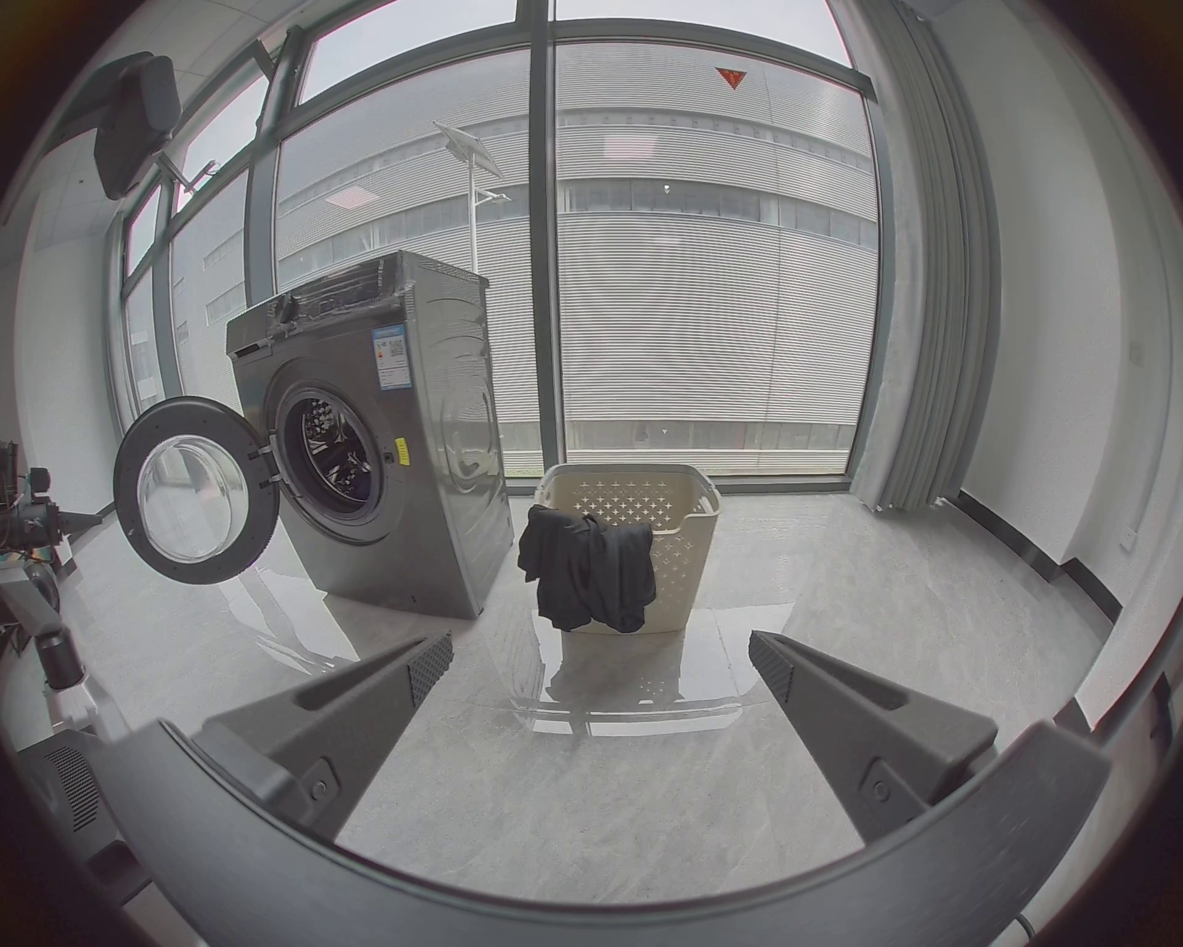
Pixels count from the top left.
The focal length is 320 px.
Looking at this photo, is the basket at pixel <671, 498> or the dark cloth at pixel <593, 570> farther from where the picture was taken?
the basket

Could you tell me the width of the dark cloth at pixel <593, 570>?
~26.9 cm

